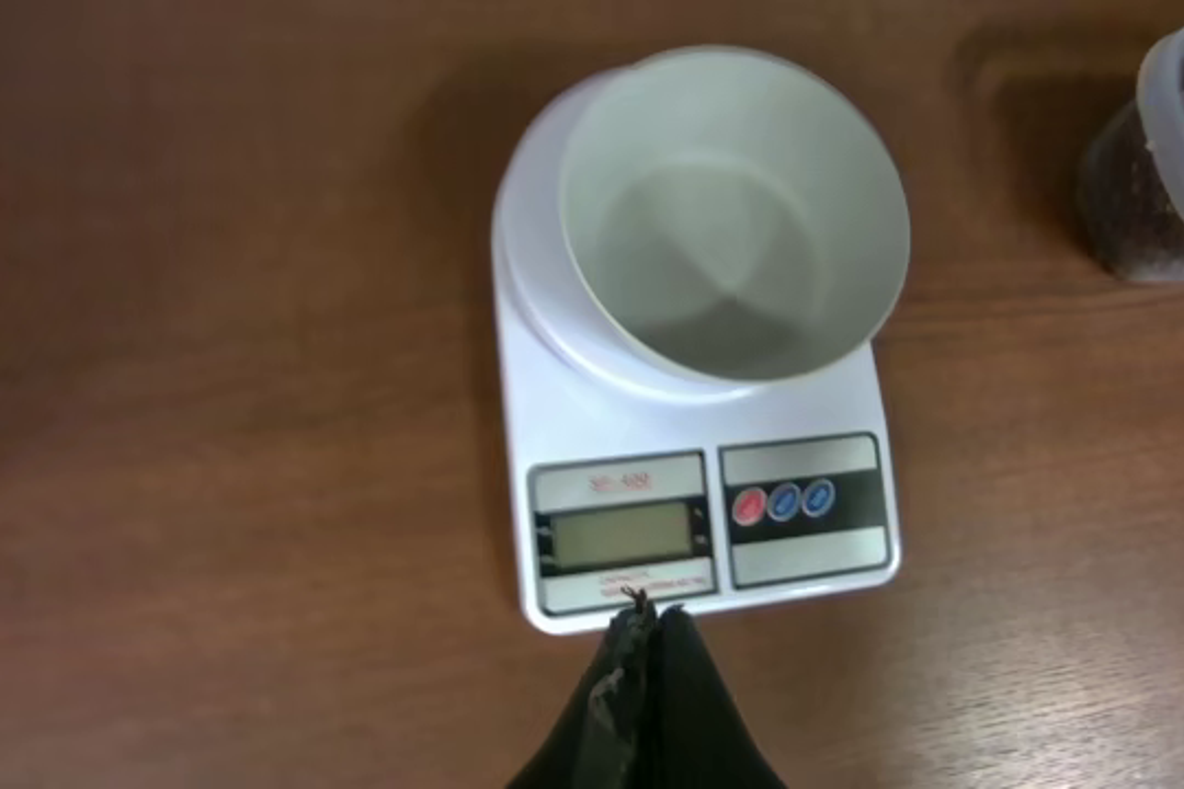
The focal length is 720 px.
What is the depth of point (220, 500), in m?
0.26
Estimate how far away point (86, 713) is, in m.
0.24
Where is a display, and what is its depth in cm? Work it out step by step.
Location: (634, 533)
Opposite edges: (555, 542), (688, 527)
Apparent size = √((688 − 555)² + (542 − 527)²) = 134 px
Actual size ≈ 5.1 cm
Distance from the camera = focal length × actual size ÷ apparent size = 720 × 5.1 ÷ 134 = 27.4 cm
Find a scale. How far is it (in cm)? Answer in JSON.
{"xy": [702, 489], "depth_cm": 27.8}
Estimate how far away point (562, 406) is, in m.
0.27
